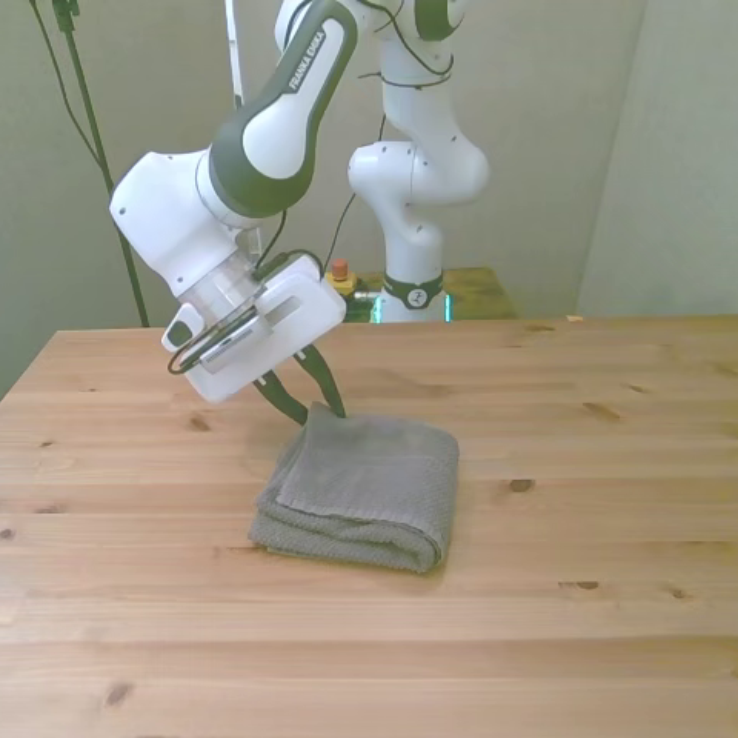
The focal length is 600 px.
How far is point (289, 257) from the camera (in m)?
0.631
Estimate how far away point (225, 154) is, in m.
0.550
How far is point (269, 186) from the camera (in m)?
0.556
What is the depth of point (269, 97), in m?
0.566
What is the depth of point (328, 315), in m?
0.637
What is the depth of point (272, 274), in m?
0.642
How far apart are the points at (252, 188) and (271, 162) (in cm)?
2.9
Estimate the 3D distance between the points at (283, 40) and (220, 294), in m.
0.298
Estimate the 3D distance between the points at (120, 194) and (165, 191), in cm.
4.3
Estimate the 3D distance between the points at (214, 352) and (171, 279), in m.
0.099
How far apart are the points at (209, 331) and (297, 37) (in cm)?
30.9
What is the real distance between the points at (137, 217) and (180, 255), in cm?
5.4
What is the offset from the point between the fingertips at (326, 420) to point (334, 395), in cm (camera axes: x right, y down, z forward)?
0.9, -3.0, -2.7
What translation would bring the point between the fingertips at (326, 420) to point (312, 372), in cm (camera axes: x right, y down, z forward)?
-1.6, -5.7, -3.8
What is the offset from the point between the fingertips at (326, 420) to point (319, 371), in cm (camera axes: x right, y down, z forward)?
-0.9, -5.8, -4.0
